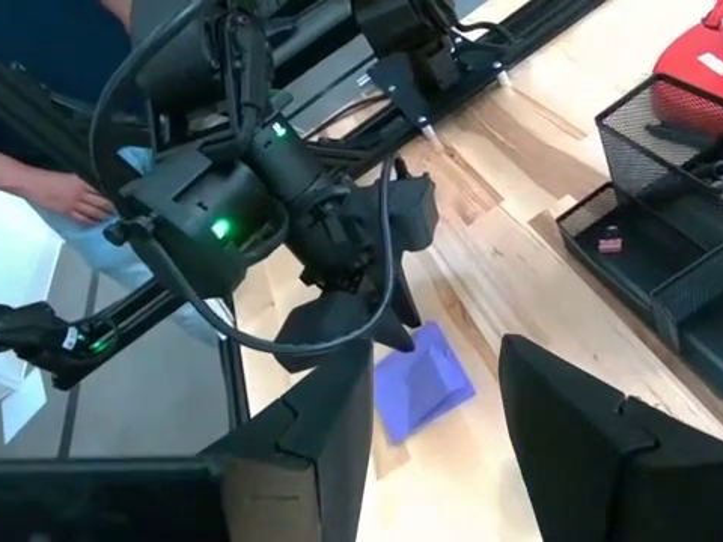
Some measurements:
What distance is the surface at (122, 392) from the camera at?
Roughly 217.4 cm.
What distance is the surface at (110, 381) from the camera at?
Roughly 227.3 cm.
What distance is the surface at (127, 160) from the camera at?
Roughly 53.6 cm.
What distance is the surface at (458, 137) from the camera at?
Roughly 55.5 cm.
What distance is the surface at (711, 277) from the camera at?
Roughly 28.7 cm.
